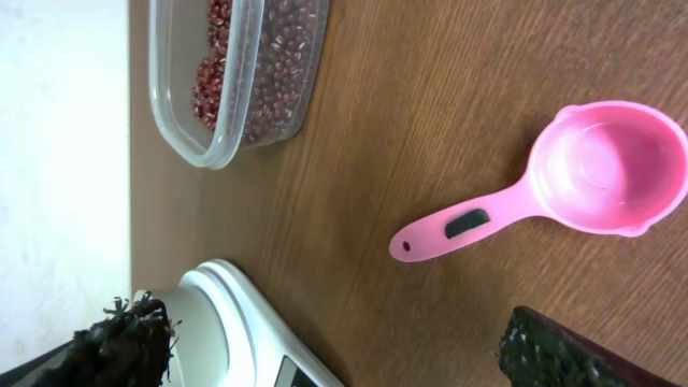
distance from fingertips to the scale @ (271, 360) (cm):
23.4
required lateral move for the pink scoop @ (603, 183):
right
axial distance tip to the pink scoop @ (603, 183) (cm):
5.4
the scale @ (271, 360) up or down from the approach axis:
down
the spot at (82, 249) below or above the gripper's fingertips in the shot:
above
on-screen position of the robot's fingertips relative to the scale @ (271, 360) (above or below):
above
